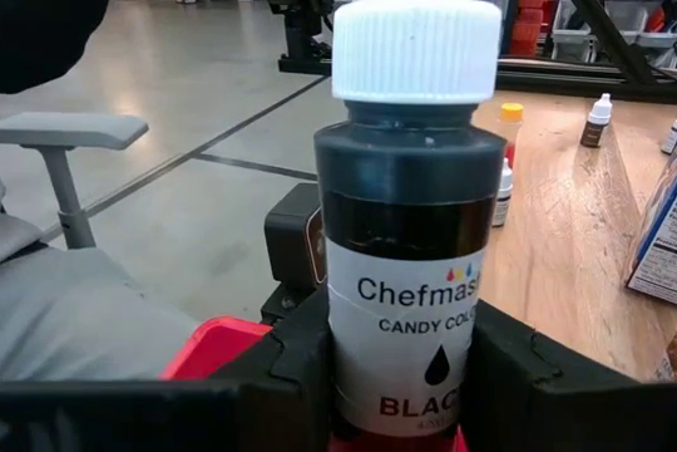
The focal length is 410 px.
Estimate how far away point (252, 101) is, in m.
3.101
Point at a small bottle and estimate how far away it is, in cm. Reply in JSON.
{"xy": [598, 119], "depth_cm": 37.4}
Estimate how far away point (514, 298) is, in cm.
23.2
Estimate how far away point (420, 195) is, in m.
0.061
